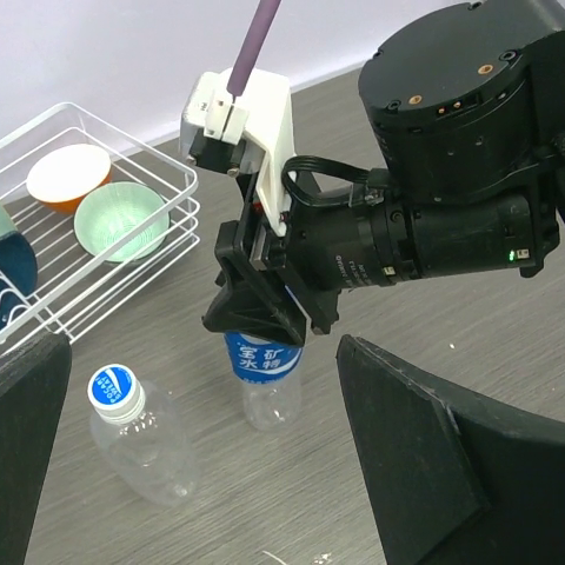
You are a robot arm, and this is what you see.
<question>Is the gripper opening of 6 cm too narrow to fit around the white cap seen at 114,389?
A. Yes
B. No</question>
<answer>B. No</answer>
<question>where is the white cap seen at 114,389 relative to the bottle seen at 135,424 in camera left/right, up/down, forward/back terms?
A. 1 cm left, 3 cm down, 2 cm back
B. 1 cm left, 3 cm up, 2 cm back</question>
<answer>B. 1 cm left, 3 cm up, 2 cm back</answer>
